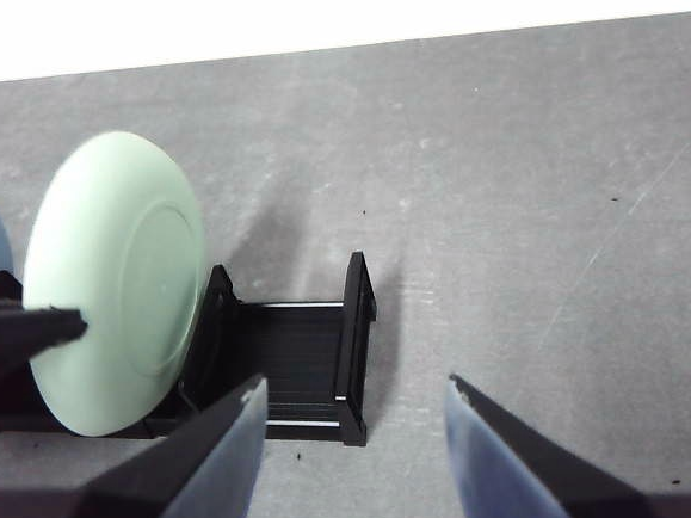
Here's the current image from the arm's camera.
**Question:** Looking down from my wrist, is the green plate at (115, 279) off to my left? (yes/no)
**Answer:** yes

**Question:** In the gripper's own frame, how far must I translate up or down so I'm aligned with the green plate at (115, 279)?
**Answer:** down 30 millimeters

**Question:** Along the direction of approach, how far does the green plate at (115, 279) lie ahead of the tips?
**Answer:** roughly 156 millimeters

